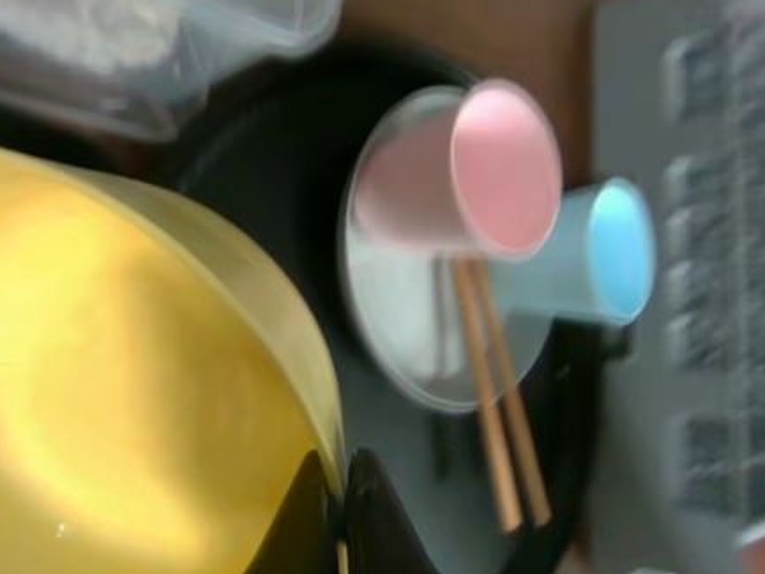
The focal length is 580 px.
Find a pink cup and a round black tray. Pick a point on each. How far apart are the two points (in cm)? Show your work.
Pink cup: pixel (490, 202), depth ≈ 28.0 cm
Round black tray: pixel (265, 152), depth ≈ 28.3 cm
Difference in the image plane ≈ 11.3 cm
Depth difference = 28.3 − 28.0 = 0.3 cm
Distance = √(difference in the image plane² + depth difference²) = √(11.3² + 0.3²) = 11.3 cm
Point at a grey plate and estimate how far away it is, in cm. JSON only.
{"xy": [400, 292], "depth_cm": 32.9}
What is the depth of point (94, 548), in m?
0.135
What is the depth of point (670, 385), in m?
0.417
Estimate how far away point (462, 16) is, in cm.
39.2
